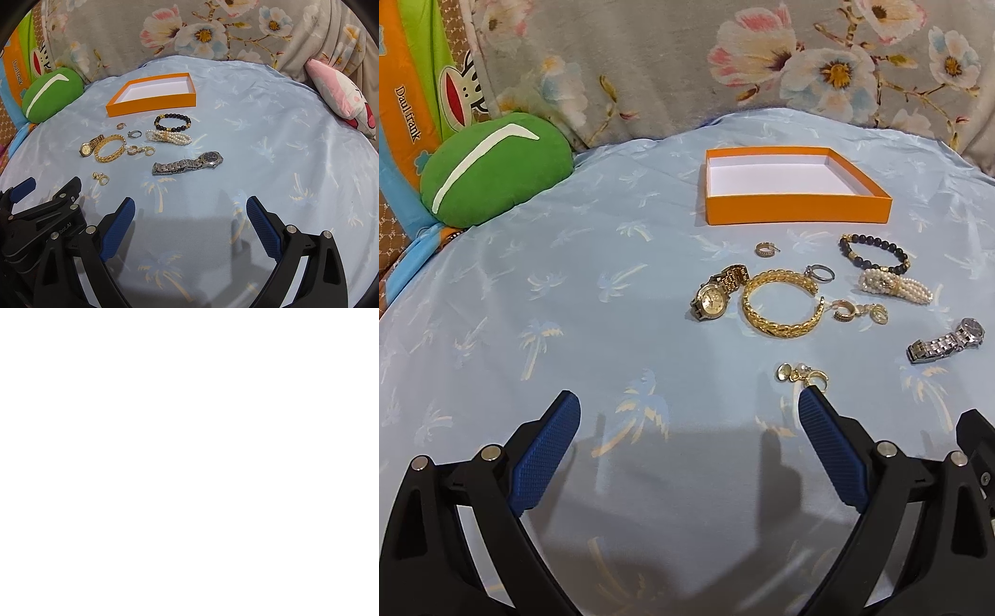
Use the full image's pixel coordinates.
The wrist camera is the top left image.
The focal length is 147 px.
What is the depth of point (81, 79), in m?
0.499
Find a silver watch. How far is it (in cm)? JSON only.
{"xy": [189, 163], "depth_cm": 18.0}
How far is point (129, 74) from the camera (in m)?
0.515
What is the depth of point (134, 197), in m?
0.153
